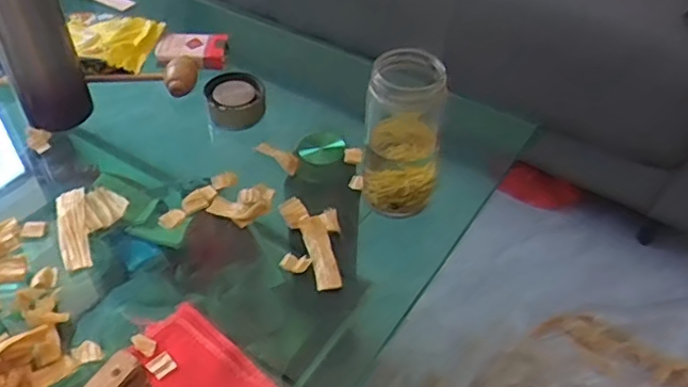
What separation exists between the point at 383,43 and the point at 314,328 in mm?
525

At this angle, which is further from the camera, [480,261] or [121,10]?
[480,261]

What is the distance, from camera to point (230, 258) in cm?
79.6

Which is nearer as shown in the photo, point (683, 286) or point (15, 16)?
point (15, 16)

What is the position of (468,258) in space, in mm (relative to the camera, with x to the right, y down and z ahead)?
(238, 125, 1179)

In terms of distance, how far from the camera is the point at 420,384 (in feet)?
2.939

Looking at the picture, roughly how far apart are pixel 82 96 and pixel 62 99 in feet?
0.072

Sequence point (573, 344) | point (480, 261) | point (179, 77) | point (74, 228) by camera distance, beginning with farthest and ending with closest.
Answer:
point (480, 261), point (573, 344), point (179, 77), point (74, 228)

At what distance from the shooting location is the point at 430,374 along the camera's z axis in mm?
909

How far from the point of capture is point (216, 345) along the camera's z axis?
1.610 feet

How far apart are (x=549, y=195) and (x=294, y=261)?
0.869 m

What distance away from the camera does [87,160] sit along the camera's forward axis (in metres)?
1.065

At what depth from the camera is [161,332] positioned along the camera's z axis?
496 millimetres

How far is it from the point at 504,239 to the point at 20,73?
2.916 ft

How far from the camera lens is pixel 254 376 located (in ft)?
1.566

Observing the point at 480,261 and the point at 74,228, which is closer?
the point at 74,228

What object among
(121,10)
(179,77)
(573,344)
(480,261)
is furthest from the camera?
(480,261)

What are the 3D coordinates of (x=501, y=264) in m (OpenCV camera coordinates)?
(0.310, 0.141, 1.209)

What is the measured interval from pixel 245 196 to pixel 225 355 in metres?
0.176

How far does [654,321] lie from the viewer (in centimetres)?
107.4

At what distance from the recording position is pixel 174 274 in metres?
0.848

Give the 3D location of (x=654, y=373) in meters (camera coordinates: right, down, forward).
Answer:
(0.498, 0.289, 0.985)

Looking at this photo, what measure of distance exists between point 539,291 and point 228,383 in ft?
2.920
